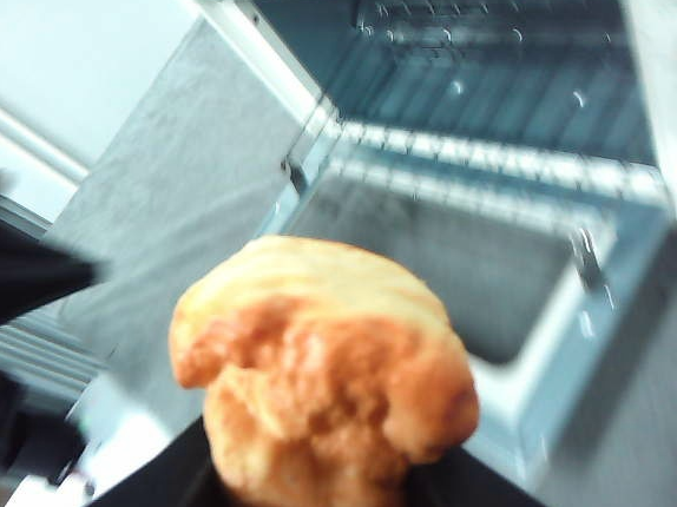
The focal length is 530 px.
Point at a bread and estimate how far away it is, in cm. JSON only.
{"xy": [327, 355], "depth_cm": 7.3}
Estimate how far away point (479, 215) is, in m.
0.395
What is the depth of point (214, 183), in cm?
61.8
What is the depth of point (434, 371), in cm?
7.5
